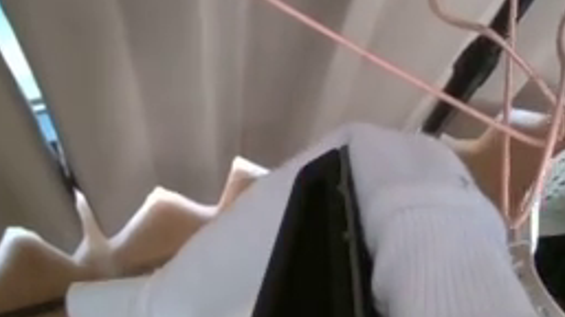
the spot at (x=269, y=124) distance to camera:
126 cm
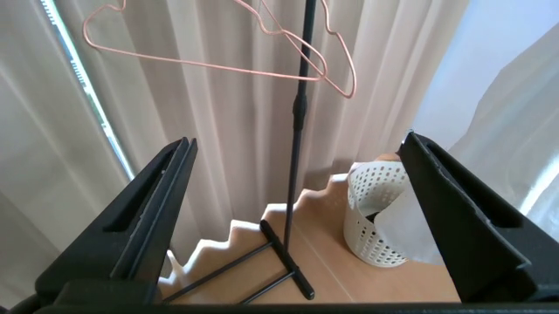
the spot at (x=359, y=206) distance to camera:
145 cm
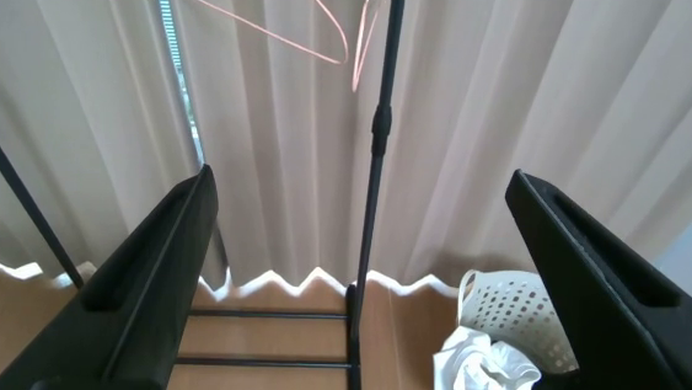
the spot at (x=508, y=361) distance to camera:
94 cm
